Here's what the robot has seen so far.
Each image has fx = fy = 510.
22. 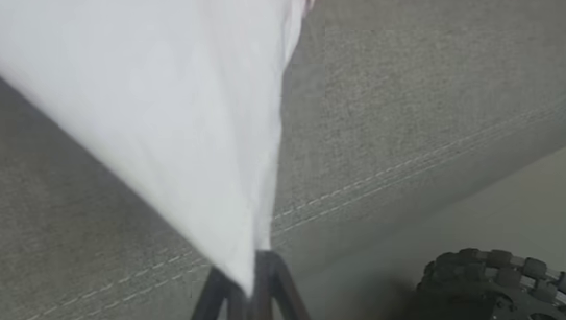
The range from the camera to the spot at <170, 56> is 13.9 cm.
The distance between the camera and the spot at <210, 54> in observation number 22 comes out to 14.4 cm.
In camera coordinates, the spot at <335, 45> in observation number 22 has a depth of 23.1 cm.
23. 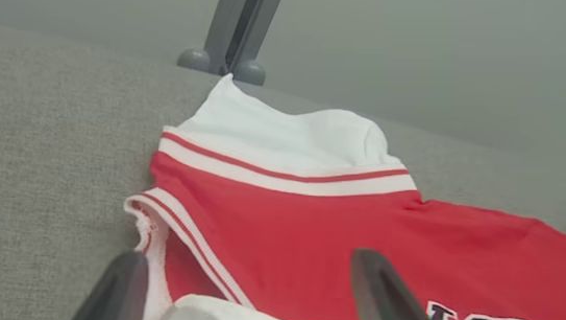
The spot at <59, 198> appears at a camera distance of 21.7 cm.
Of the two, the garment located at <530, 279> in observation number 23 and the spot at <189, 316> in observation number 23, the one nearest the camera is the spot at <189, 316> in observation number 23.
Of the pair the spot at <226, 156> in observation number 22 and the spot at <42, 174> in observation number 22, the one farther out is the spot at <42, 174> in observation number 22.
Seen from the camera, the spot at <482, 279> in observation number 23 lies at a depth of 28.3 cm.
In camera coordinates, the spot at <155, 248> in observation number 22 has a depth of 17.3 cm.
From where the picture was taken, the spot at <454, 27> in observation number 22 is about 27.8 cm away.
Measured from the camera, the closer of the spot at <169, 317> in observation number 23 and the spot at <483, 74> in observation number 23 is the spot at <169, 317> in observation number 23.
